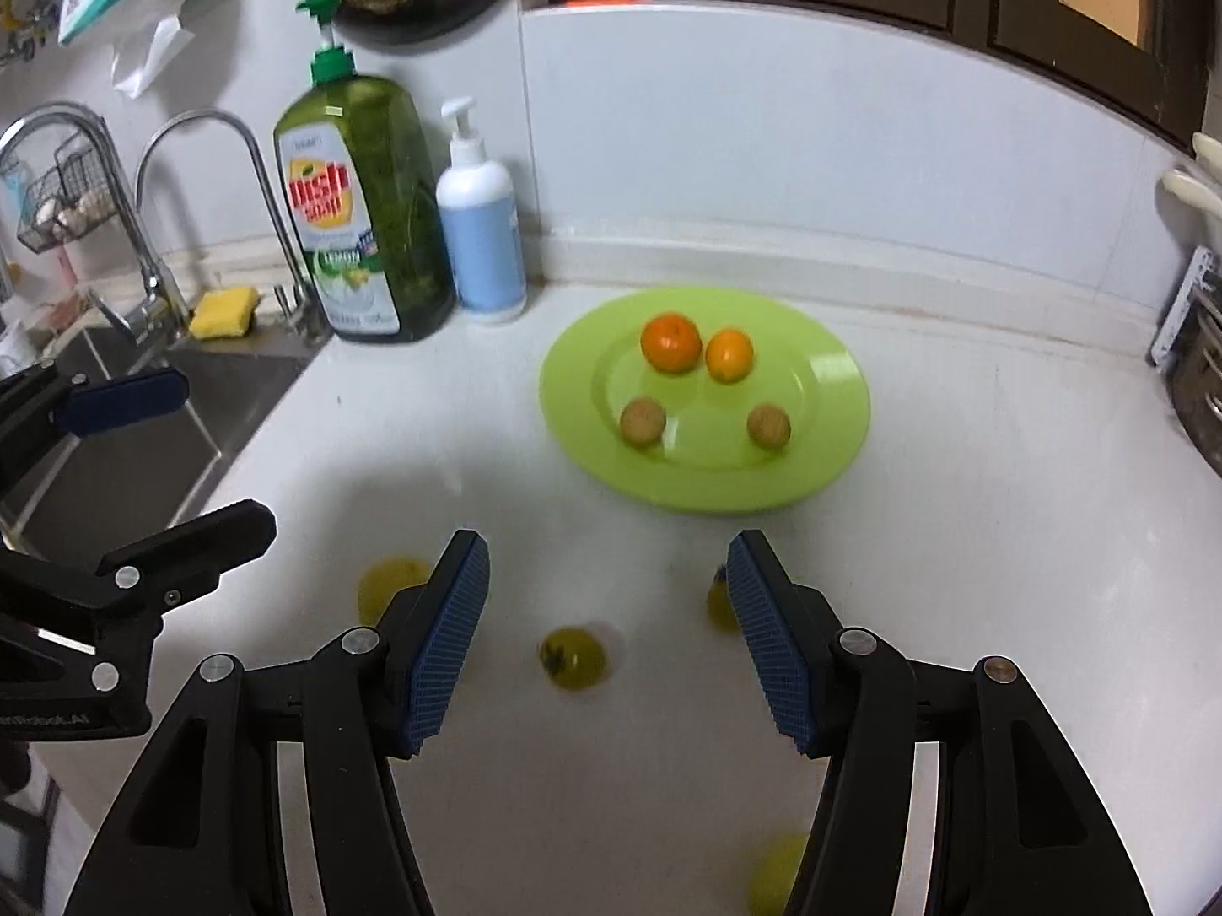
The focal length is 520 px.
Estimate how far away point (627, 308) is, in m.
0.402
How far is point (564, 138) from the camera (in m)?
0.395
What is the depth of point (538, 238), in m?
0.451
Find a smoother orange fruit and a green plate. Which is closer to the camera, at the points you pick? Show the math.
Smoother orange fruit: pixel (673, 342), depth ≈ 34.1 cm
Green plate: pixel (706, 465), depth ≈ 29.9 cm
Depths: 29.9 < 34.1
Closer: green plate
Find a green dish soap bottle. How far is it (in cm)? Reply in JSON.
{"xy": [354, 164], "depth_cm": 30.4}
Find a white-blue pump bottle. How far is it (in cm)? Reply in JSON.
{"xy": [476, 198], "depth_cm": 34.8}
